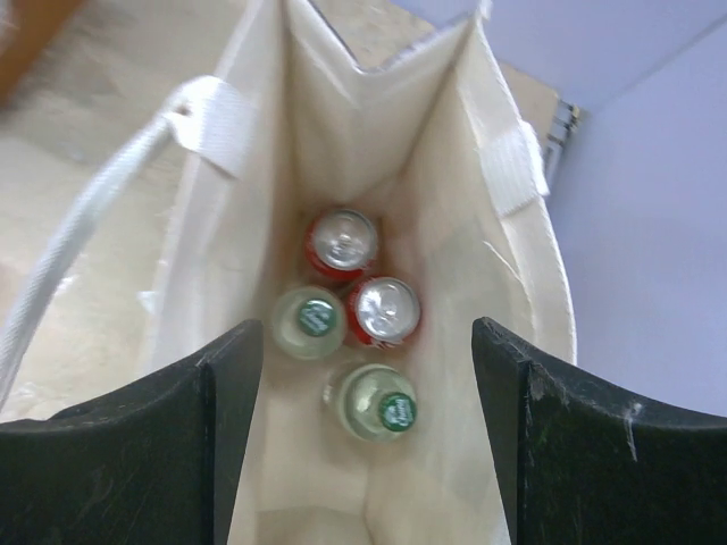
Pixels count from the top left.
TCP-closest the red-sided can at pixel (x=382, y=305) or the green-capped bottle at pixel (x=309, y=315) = the green-capped bottle
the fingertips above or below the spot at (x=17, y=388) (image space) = above
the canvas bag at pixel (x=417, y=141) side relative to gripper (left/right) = right
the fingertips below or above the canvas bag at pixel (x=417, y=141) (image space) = below
